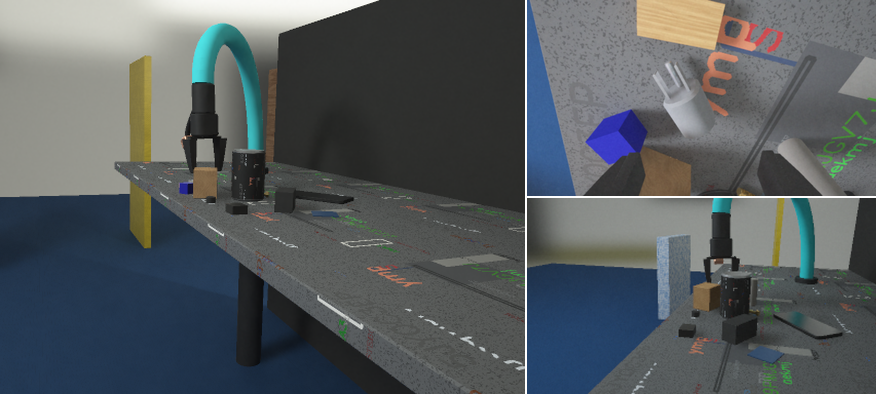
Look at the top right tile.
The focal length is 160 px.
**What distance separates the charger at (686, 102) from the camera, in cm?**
~8.4 cm

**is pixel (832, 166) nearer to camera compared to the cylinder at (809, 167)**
no

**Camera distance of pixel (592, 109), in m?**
~0.119 m

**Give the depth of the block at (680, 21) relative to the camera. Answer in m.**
~0.081 m

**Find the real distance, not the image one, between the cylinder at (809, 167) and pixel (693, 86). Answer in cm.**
~10.8 cm

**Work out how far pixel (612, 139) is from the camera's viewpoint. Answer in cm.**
~10.3 cm

